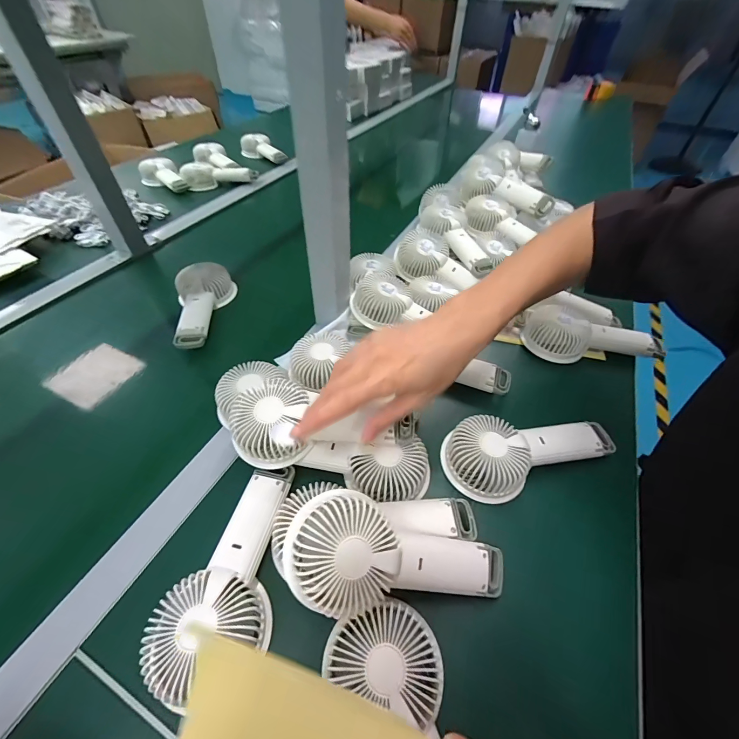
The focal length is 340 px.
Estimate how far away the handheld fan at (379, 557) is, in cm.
27.9
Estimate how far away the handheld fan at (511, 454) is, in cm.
37.4
